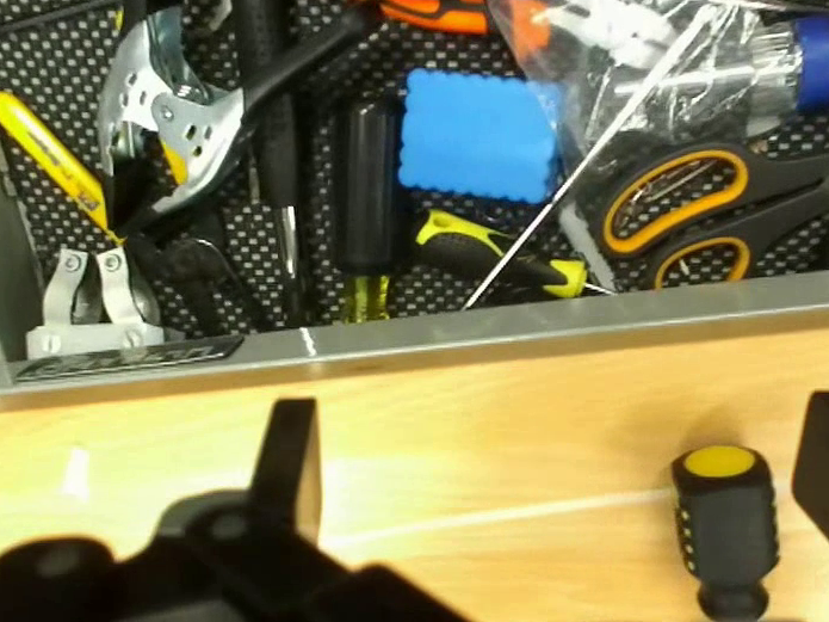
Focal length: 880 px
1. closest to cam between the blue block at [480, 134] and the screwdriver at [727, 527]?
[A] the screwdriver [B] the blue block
[A] the screwdriver
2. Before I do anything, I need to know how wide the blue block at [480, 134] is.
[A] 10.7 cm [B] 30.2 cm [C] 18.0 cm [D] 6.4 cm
[D] 6.4 cm
